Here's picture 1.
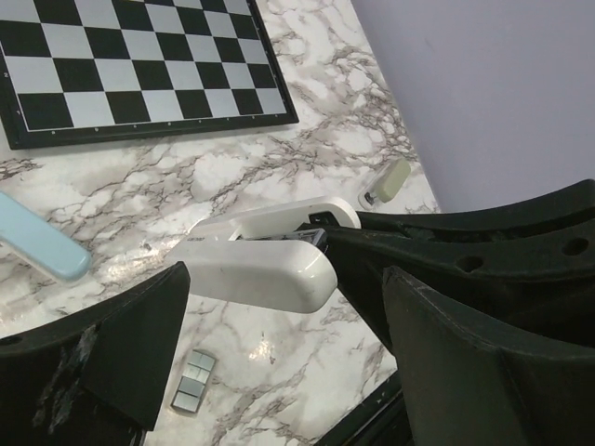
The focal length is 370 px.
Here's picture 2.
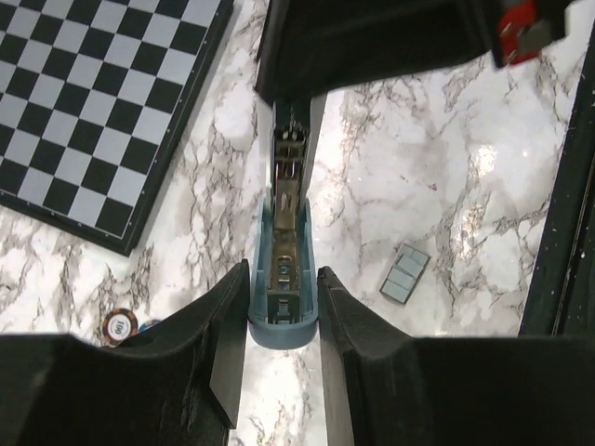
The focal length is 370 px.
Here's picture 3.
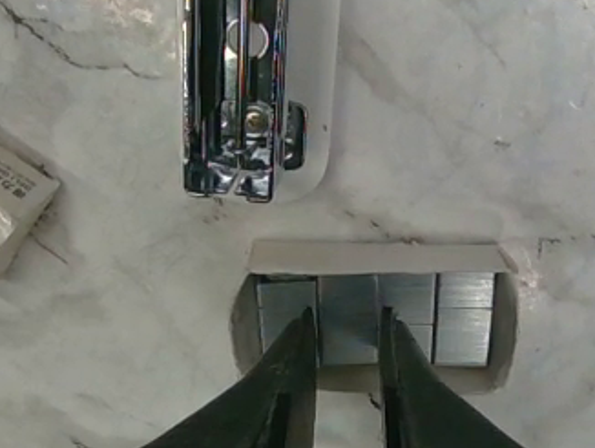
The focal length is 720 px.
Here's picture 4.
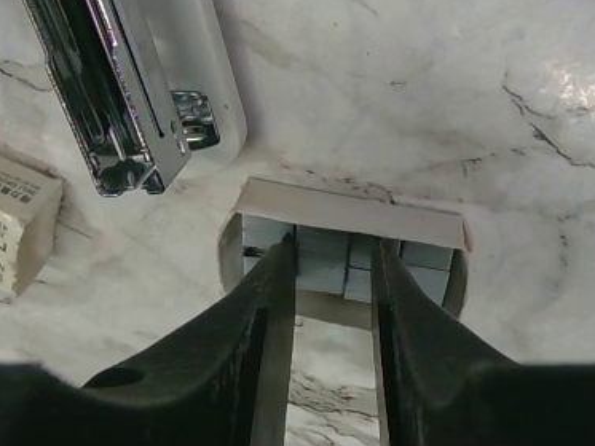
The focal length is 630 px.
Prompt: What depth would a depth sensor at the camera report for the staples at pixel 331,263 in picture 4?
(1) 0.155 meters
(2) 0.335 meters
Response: 1

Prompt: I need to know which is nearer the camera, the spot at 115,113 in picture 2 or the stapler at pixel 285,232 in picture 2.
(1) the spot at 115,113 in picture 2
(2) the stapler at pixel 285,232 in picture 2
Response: 2

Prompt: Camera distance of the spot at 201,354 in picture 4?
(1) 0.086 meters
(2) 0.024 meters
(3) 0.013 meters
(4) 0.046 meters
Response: 1

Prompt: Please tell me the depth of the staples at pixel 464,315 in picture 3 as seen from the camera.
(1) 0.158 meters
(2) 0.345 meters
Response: 1

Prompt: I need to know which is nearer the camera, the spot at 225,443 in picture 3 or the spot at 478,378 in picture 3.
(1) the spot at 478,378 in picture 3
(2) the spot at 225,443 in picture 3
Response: 2

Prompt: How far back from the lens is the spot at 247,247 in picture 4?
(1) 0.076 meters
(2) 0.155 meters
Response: 2

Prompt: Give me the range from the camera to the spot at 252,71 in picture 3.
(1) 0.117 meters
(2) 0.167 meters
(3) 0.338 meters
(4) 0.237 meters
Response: 1

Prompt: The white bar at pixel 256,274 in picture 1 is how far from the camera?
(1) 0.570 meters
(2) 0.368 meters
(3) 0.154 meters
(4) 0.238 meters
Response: 3

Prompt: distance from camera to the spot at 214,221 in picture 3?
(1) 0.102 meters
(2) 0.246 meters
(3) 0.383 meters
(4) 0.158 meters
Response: 4

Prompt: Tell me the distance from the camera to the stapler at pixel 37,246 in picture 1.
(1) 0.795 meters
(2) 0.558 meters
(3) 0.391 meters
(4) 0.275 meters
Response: 4

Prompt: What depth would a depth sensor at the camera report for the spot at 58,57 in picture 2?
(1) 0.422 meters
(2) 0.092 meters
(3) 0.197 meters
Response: 1

